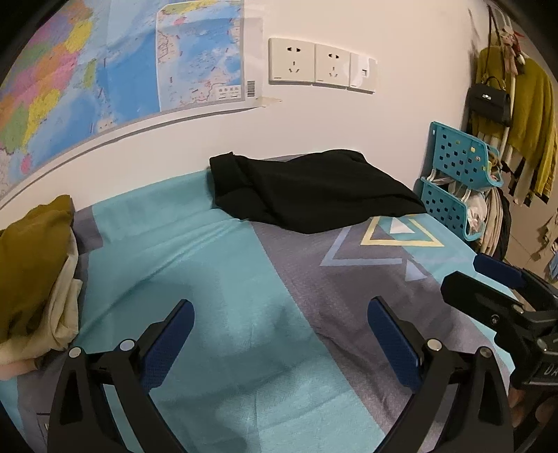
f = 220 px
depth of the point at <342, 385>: 13.1 cm
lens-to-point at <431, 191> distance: 60.0 cm
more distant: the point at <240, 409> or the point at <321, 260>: The point at <321, 260>
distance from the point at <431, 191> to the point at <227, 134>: 68.5 cm
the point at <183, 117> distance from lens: 26.1 cm
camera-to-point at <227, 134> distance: 30.8 cm
